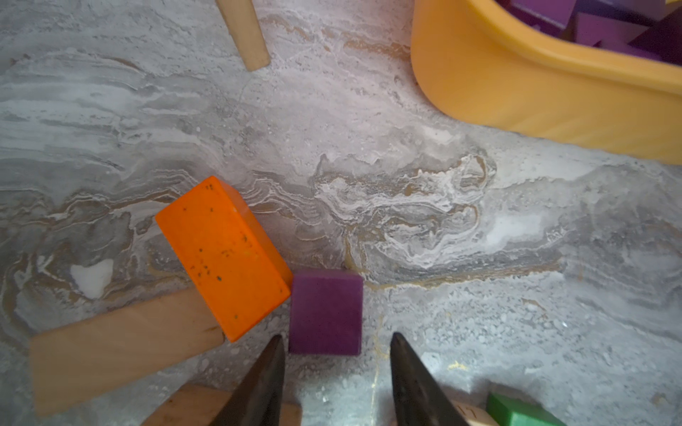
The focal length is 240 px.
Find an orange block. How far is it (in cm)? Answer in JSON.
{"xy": [222, 254], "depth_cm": 9.8}
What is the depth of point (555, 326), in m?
0.127
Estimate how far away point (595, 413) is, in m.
0.121
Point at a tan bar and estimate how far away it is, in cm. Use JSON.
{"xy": [122, 342], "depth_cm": 10.3}
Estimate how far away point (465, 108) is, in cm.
12.1
